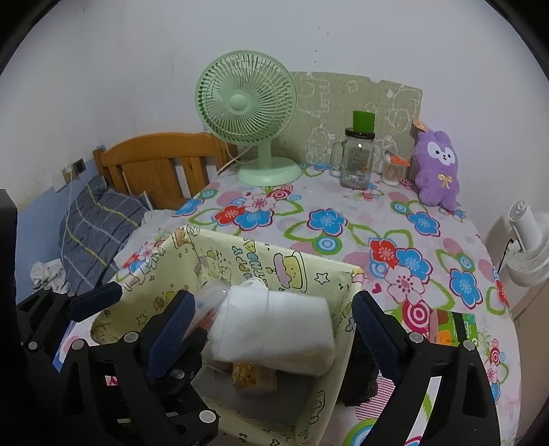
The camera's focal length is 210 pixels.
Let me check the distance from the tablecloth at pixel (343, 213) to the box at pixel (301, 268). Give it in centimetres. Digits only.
25.7
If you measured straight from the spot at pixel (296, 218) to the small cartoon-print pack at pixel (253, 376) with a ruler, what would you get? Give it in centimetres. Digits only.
30.3
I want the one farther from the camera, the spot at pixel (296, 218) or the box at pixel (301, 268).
spot at pixel (296, 218)
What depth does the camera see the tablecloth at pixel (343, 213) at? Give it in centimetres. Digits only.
40.6
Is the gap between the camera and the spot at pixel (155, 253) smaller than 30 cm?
Yes.
